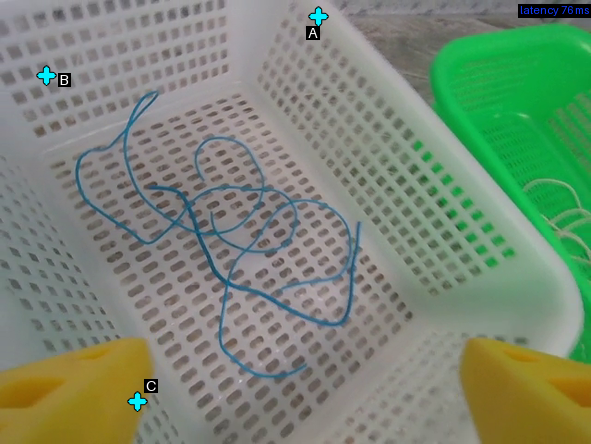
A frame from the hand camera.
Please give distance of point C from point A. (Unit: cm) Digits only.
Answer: 27.1
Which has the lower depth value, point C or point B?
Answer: point C
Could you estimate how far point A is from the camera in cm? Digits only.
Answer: 26.7
